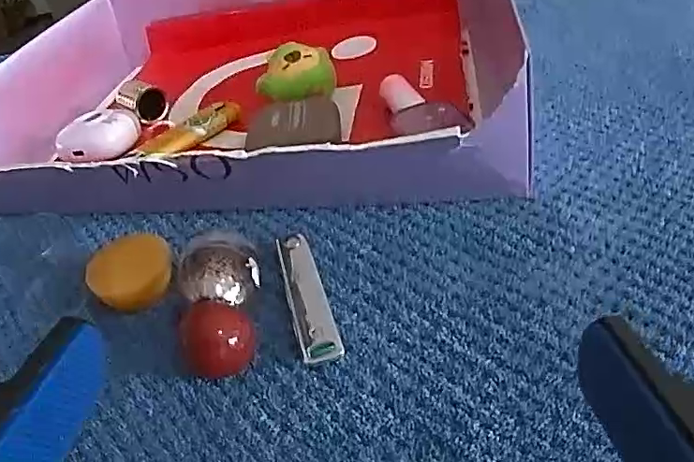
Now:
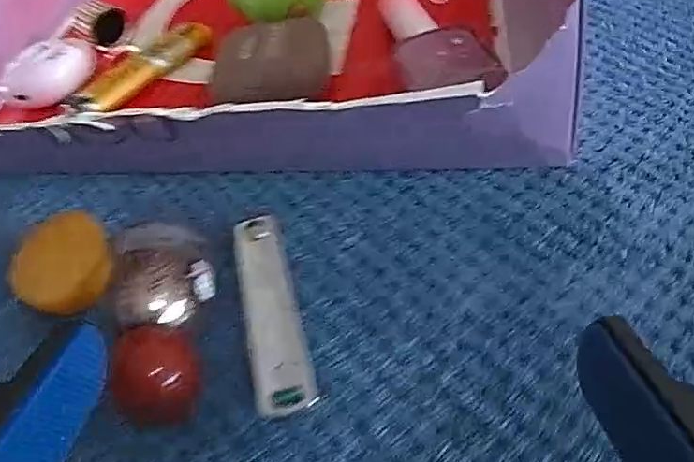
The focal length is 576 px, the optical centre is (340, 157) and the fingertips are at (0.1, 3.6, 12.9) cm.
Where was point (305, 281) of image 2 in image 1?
[330, 278]
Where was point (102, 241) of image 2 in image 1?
[165, 252]
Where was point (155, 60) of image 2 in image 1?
[196, 128]
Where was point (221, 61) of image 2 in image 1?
[252, 130]
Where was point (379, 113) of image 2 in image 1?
[386, 153]
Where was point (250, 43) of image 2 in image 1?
[277, 116]
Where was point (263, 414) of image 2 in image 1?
[304, 364]
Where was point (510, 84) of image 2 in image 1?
[480, 128]
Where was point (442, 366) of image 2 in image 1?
[437, 328]
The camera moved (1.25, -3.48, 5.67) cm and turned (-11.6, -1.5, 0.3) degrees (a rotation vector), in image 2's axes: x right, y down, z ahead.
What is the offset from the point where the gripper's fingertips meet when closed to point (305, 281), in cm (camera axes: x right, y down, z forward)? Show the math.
Match in image 1: (330, 278)
Lens distortion: small
Without the rotation = (330, 278) rotated by (11.6, 1.5, -0.3) degrees = (346, 160)
Parallax in y = 160 - 281 = -121 px
Pixels from centre = 160 - 157 = 3 px
Depth = (focal length · move down - pixels from centre · move ahead) / parallax = (576 · (-3.48) - 3 · 5.67) / (-121) = (-2004.48 - 17.01) / (-121) = -2021.49 / (-121) = 16.7 cm
Right of the camera = (x - centre x) · depth / focal length = (305 - 340) · 16.7 / 576 = -1.0 cm
Down from the camera = (y - centre y) · depth / focal length = (281 - 157) · 16.7 / 576 = 3.6 cm
From the fingertips = (right, down, depth) - fingertips = (-1.0, 3.6, 16.7) - (0.1, 3.6, 12.9) = (-1.1, 0.0, 3.8) cm
Between the fingers? no
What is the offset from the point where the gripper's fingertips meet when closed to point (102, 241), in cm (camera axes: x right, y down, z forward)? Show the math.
Match in image 1: (165, 252)
Lens distortion: noticeable, but triangulation still works here
Without the rotation = (165, 252) rotated by (11.6, 1.5, -0.3) degrees = (184, 135)
Parallax in y = 135 - 241 = -106 px
Pixels from centre = 135 - 157 = -22 px
Depth = (focal length · move down - pixels from centre · move ahead) / parallax = (576 · (-3.48) - (-22) · 5.67) / (-106) = (-2004.48 - (-124.74)) / (-106) = -1879.74 / (-106) = 17.7 cm
Right of the camera ≈ -7.8 cm
Down from the camera ≈ 2.8 cm
From the fingertips = (right, down, depth) - fingertips = (-7.8, 2.8, 17.7) - (0.1, 3.6, 12.9) = (-7.9, -0.8, 4.8) cm
Between the fingers? no
